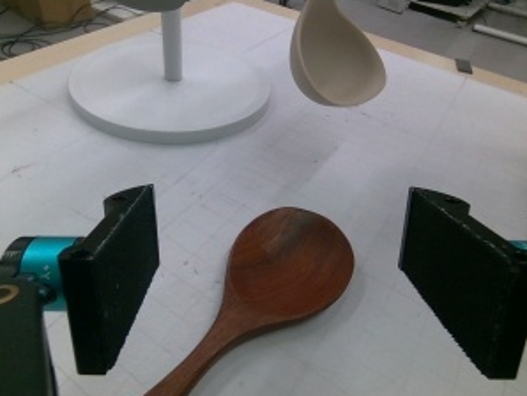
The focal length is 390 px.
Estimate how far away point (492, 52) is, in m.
2.44
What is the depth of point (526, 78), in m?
2.19
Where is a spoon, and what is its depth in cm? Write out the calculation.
Position in the image: (336, 66)
Endpoints: (302, 11), (359, 103)
Apparent span = √((359 − 302)² + (103 − 11)²) = 108 px
True span ≈ 8.1 cm
Distance = focal length × true span / apparent span = 390 × 8.1 / 108 = 29.2 cm
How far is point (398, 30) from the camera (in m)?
2.52
